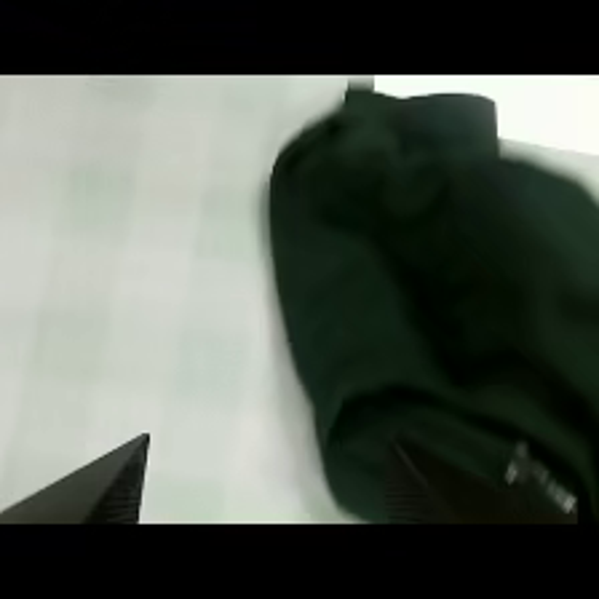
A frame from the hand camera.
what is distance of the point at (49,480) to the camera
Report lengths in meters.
Approx. 0.331 m
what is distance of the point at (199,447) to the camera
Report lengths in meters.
Approx. 0.340 m
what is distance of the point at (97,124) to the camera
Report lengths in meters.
Approx. 0.368 m
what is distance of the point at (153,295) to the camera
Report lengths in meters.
Approx. 0.354 m
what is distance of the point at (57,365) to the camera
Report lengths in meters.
Approx. 0.343 m
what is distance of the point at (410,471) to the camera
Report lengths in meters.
Approx. 0.170 m
